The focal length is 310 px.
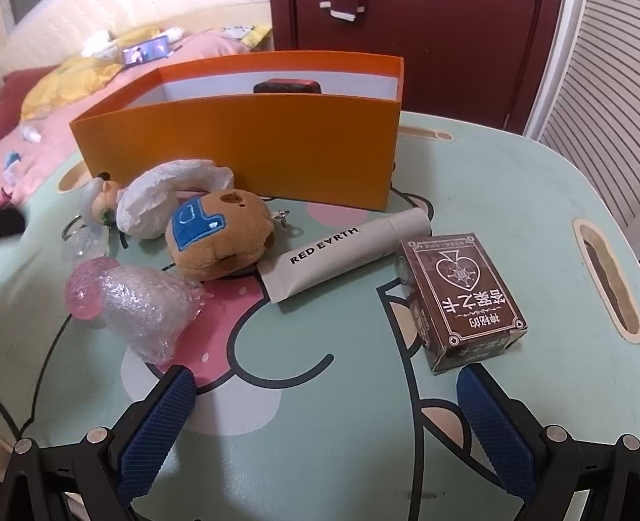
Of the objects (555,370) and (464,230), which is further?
(464,230)

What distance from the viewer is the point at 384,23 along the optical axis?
664 millimetres

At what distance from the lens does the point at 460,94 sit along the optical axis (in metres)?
0.768

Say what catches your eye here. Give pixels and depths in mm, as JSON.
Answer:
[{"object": "brown card box", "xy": [461, 301], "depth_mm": 110}, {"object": "white crumpled bag", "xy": [165, 189], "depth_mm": 150}, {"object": "doll keychain", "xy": [97, 199], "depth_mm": 158}, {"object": "brown plush", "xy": [221, 235], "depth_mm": 127}, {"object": "cream tube", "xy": [352, 250], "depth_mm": 138}, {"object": "mint table", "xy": [327, 440], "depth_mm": 98}]

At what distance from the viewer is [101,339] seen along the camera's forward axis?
12.4 centimetres

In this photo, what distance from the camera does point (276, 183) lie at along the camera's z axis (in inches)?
6.96

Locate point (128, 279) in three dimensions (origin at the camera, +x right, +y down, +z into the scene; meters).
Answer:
(-0.076, 0.007, 0.107)

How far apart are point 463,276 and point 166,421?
0.123 m

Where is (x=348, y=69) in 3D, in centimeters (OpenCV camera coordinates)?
(2.2, -15.7, 22.1)

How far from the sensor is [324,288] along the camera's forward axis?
0.142 metres

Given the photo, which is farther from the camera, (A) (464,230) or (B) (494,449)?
(A) (464,230)

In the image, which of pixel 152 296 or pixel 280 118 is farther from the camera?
pixel 280 118

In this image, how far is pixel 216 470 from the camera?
0.089 m

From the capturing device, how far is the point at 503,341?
0.105m

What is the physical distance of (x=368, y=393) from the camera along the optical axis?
0.358 ft

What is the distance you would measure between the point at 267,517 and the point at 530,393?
0.116 meters

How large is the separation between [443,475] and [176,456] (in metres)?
0.099

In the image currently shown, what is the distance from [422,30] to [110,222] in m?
0.879
